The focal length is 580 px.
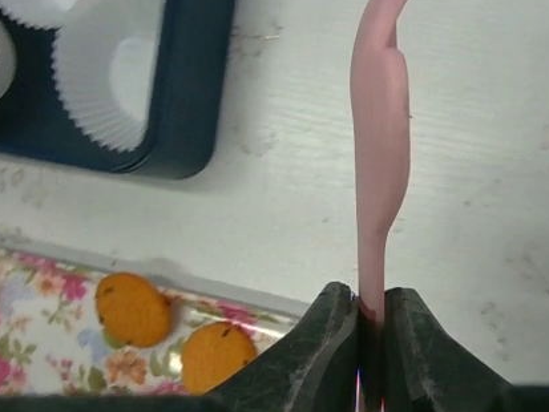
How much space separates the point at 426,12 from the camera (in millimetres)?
275

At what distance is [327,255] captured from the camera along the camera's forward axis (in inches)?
11.45

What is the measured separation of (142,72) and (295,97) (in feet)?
0.28

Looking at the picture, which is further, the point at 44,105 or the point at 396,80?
the point at 44,105

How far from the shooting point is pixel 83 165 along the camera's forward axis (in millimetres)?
273

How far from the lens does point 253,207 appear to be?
12.00 inches

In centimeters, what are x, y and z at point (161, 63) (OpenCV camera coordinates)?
(-4.6, -6.0, 26.0)

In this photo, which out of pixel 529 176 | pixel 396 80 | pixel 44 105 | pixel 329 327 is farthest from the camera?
pixel 44 105

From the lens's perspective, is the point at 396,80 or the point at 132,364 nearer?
the point at 396,80

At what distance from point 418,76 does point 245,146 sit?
0.10m

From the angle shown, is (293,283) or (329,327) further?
(293,283)

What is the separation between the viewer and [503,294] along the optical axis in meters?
0.26

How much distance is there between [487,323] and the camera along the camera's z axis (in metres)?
0.26

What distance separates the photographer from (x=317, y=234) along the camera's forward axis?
0.961 feet

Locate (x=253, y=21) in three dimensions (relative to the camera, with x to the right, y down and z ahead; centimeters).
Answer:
(-0.9, -9.4, 30.6)

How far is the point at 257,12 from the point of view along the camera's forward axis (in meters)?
0.30

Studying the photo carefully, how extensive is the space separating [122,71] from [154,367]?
15.7cm

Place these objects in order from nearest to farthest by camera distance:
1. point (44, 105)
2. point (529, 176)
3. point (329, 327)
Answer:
point (329, 327) → point (529, 176) → point (44, 105)

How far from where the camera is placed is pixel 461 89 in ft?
0.88

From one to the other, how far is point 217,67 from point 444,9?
0.376ft

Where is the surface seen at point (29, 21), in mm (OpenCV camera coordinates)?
(-121, -93, 320)

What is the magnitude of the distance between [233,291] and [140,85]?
119 millimetres

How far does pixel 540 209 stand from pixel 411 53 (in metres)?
0.10
